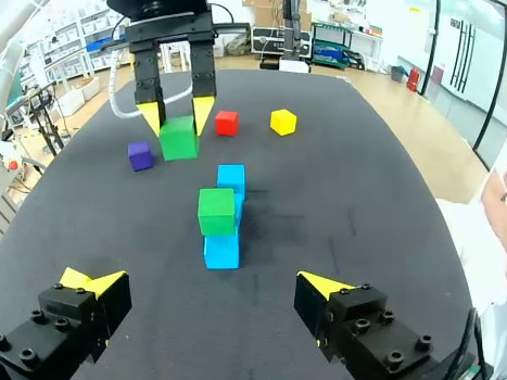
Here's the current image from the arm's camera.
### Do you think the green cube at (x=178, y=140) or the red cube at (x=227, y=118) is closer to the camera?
green cube

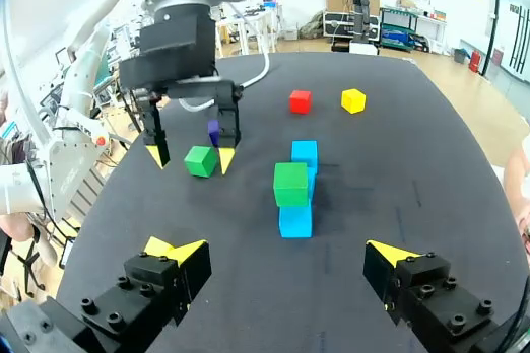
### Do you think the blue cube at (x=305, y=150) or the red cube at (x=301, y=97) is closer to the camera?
blue cube

